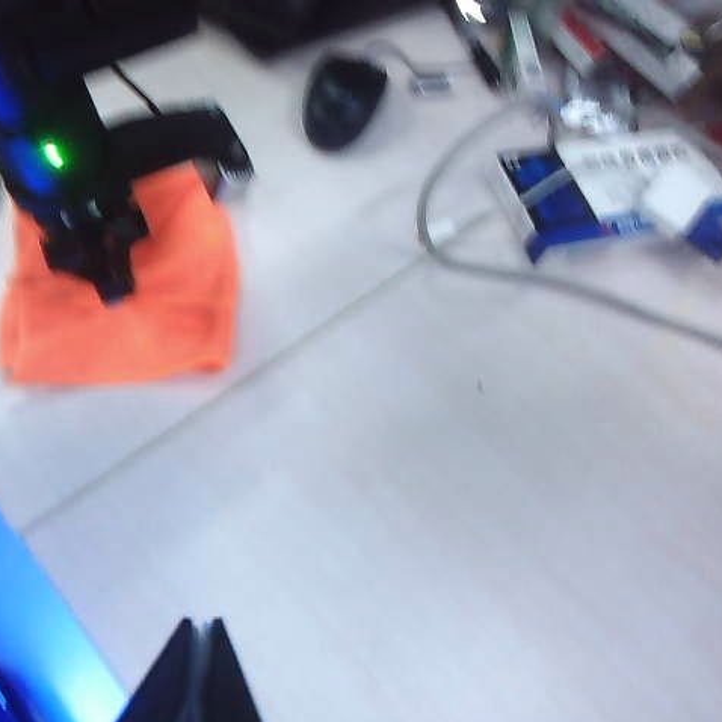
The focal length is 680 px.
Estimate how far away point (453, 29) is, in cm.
65.5
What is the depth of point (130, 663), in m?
0.363
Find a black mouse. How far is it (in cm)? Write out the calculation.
Pixel: (348, 86)
Edges: (309, 86), (371, 118)
Size in the image = √((371 − 309)² + (118 − 86)²) = 70 px
True size ≈ 5.7 cm
Distance from the camera = focal length × true size ÷ size in the image = 680 × 5.7 ÷ 70 = 55.4 cm
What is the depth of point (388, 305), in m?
0.493
